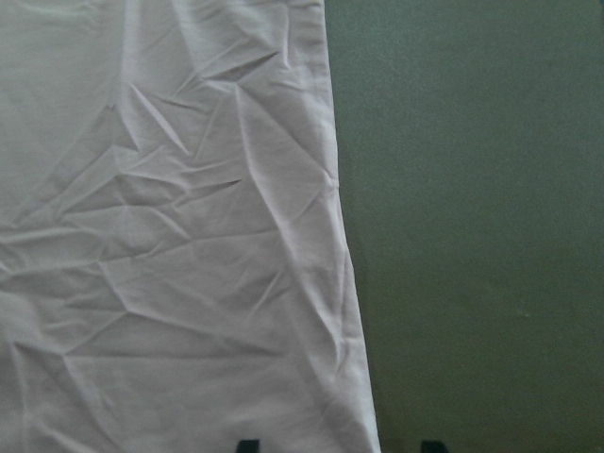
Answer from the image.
[request] Find which of the point at (x=164, y=55) and the point at (x=55, y=406) lies farther from the camera.
[reply] point at (x=164, y=55)
[request] Which object lies further away from the lens, the point at (x=582, y=46) or the point at (x=405, y=280)?
[reply] point at (x=582, y=46)
[request] how far away is the point at (x=265, y=385) from the camera in this shot
Use inches. Just the number.
[reply] 7.0
[request] Find the distance between the point at (x=497, y=174) and the point at (x=76, y=17). Use inches. Just the number.
[reply] 9.4
[request] Give the 3D distance separating the point at (x=405, y=280) and the point at (x=265, y=385). Use inches. Just the number.
[reply] 2.9
